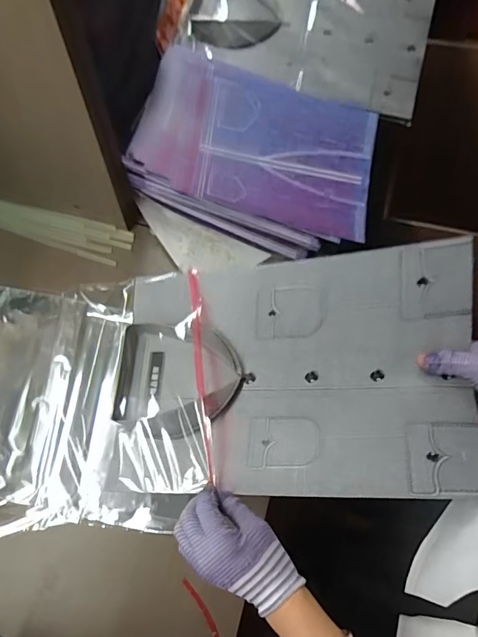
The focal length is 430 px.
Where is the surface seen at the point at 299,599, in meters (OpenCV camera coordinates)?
(0.056, 0.257, 0.336)

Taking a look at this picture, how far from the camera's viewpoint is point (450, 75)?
1.087m

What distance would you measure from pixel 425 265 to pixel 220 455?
29.5 centimetres

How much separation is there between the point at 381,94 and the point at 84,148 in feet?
1.619

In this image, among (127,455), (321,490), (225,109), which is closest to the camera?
(321,490)

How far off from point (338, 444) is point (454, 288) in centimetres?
20.1

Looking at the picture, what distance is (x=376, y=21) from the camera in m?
0.895

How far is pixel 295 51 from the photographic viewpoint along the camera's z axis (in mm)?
863

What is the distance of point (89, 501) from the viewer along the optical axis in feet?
1.669

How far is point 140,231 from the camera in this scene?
70.5 cm

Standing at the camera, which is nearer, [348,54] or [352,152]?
[352,152]

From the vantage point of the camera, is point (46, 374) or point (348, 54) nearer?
point (46, 374)

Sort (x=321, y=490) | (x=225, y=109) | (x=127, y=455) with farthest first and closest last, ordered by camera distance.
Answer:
1. (x=225, y=109)
2. (x=127, y=455)
3. (x=321, y=490)

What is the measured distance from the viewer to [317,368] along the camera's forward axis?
489 millimetres

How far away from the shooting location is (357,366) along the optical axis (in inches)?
18.98

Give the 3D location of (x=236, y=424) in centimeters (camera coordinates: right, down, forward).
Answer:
(-0.4, 12.6, 46.1)

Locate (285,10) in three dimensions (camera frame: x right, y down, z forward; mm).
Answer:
(74, -478, 916)

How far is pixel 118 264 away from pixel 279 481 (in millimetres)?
418

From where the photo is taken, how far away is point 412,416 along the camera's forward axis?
43.1 centimetres

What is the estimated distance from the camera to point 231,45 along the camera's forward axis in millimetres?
860

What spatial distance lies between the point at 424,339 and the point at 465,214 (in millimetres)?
955

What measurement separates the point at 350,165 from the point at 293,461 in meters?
0.476

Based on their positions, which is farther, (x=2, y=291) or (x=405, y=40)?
(x=405, y=40)
